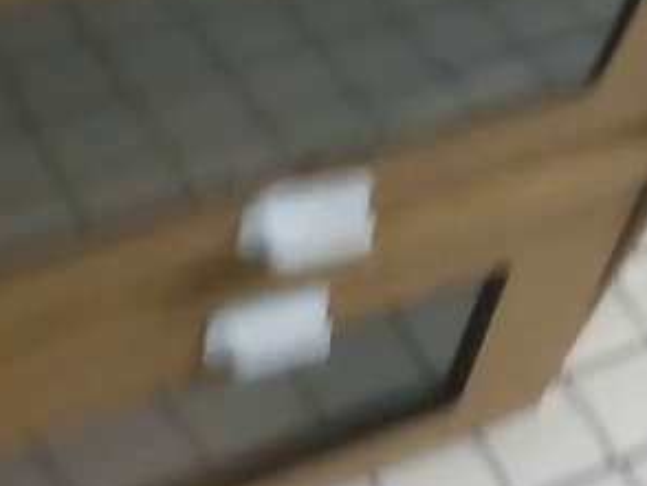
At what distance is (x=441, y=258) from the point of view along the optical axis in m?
0.299

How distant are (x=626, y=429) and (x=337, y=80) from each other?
0.204 m

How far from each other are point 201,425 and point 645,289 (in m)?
0.182

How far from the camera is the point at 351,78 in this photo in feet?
0.799

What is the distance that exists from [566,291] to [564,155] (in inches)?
2.39

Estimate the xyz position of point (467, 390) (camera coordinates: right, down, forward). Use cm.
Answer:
(3.9, 4.0, 36.3)

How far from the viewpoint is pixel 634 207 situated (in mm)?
328

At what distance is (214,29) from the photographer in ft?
0.714

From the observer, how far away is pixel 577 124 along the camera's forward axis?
0.947ft

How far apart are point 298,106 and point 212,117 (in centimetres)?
1.8

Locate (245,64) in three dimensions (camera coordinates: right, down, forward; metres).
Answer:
(-0.013, -0.030, 0.227)

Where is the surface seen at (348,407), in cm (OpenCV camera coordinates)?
(0.7, 4.3, 34.8)

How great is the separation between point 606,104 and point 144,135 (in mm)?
109

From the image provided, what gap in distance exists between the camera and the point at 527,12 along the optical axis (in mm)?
256

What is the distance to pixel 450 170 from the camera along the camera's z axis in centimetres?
28.0

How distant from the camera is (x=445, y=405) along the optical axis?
0.368 meters

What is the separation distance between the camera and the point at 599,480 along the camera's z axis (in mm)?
394
